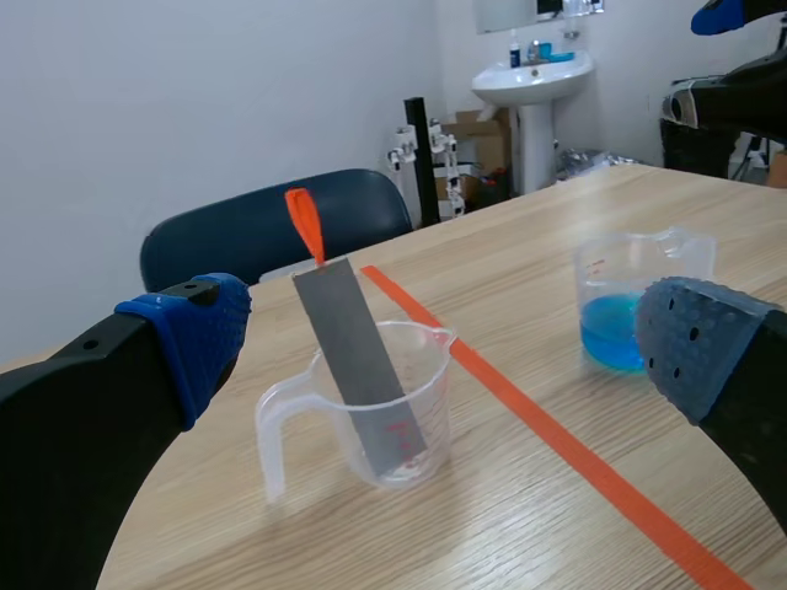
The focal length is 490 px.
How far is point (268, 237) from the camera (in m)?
0.781
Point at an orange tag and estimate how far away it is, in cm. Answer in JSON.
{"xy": [304, 221], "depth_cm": 33.4}
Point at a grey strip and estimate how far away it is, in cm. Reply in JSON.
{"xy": [351, 350], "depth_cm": 33.4}
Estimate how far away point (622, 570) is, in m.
0.256
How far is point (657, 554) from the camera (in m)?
0.260
